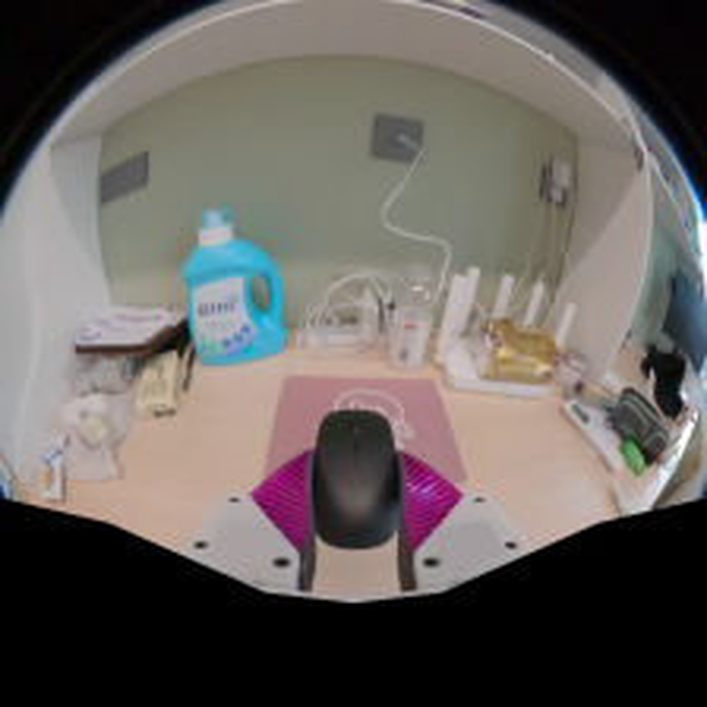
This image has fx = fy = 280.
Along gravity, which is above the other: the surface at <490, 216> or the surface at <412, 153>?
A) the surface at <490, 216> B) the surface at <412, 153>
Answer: B)
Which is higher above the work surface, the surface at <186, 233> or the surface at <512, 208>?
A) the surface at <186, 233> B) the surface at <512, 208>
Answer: B)
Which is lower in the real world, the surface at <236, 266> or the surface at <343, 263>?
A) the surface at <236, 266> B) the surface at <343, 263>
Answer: B)
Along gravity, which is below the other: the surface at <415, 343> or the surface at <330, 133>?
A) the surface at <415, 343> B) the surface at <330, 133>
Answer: A)
